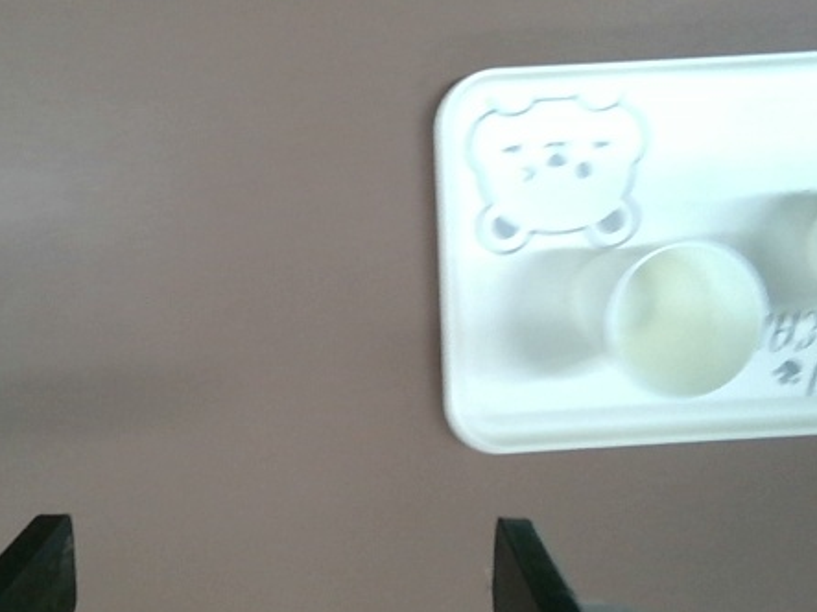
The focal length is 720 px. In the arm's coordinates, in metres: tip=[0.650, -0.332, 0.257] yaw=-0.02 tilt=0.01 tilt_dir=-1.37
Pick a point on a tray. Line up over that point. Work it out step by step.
Tray: at (725, 150)
Going straight down, the gripper lands at: (310, 346)
Offset right in the picture ≈ 0.241 m
Offset up in the picture ≈ 0.112 m
Picture right, in the arm's axes = (cos(yaw), sin(yaw)) = (cos(-0.02), sin(-0.02)) = (1.000, -0.020)
Picture up, in the arm's axes = (-sin(yaw), cos(yaw)) = (0.020, 1.000)
Move = offset right × picture right + offset up × picture up = 0.241 × (1.000, -0.020) + 0.112 × (0.020, 1.000) = (0.243, 0.107) m
Target = tip + move = (0.650, -0.332) + (0.243, 0.107) = (0.893, -0.225) m
Distance to move = √(0.243² + 0.107²) = 0.266 m
Lined up already (within 0.02 m)? 0.266 ≥ 0.02, so no
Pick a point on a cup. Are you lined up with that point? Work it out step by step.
Cup: at (677, 314)
Going straight down, the gripper lands at: (310, 346)
Offset right in the picture ≈ 0.216 m
Offset up in the picture ≈ 0.017 m
Picture right, in the arm's axes = (cos(yaw), sin(yaw)) = (cos(-0.02), sin(-0.02)) = (1.000, -0.020)
Picture up, in the arm's axes = (-sin(yaw), cos(yaw)) = (0.020, 1.000)
Move = offset right × picture right + offset up × picture up = 0.216 × (1.000, -0.020) + 0.017 × (0.020, 1.000) = (0.216, 0.013) m
Target = tip + move = (0.650, -0.332) + (0.216, 0.013) = (0.866, -0.319) m
Distance to move = √(0.216² + 0.013²) = 0.216 m
Lined up (within 0.02 m)? 0.216 ≥ 0.02, so no
